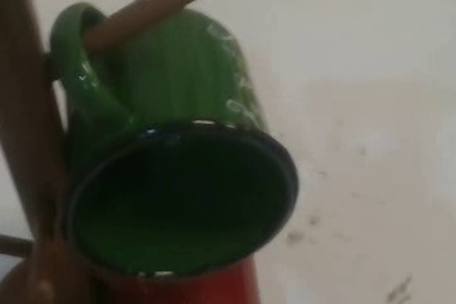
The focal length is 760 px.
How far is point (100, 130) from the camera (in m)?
0.261
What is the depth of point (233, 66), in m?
0.288
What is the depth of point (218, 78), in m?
0.277
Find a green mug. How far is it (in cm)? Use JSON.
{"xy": [181, 188], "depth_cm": 31.7}
